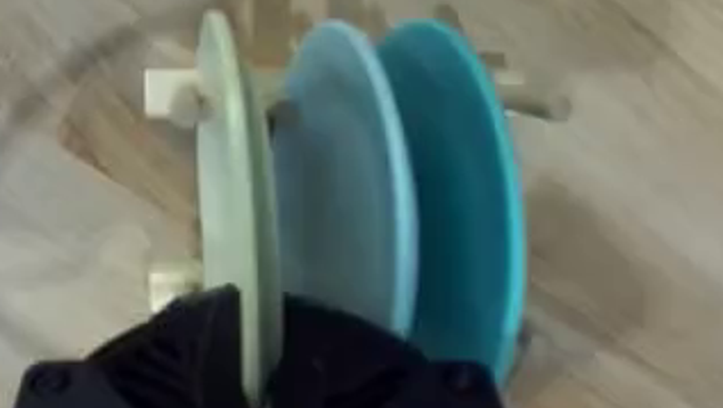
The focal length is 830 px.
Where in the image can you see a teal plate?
[457, 174]

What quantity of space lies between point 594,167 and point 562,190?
14 mm

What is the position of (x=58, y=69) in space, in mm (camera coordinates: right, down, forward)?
(-101, -45, 270)

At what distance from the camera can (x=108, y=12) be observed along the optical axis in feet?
0.89

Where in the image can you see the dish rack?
(174, 276)

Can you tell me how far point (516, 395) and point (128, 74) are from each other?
189 millimetres

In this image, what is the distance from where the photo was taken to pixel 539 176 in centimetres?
31.3

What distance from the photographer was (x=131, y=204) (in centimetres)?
28.4

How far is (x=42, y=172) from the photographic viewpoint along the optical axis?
27.5cm

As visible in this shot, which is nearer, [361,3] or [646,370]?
[361,3]

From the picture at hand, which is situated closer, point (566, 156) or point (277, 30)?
point (277, 30)

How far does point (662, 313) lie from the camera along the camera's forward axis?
0.34m

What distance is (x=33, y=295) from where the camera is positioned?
28.3 cm

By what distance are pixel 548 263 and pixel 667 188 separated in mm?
51

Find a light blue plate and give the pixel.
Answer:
(343, 174)

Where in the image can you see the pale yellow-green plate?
(226,174)

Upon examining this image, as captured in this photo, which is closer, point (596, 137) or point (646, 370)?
point (596, 137)

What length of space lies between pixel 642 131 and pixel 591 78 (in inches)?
1.09

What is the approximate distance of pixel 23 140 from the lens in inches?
10.70

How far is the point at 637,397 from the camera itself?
34.1 centimetres

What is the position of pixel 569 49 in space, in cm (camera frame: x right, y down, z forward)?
(7.1, -5.3, 30.6)
